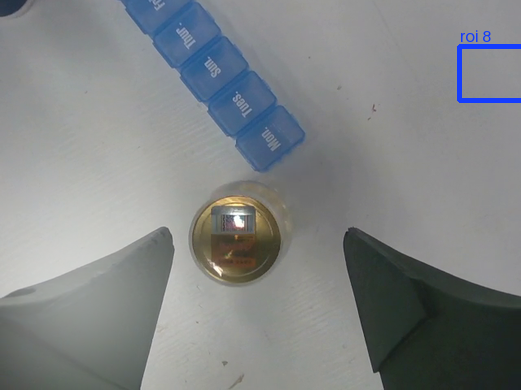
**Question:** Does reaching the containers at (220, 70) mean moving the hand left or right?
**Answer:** Left.

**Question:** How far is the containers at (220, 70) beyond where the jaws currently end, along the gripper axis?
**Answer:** About 4.2 inches.

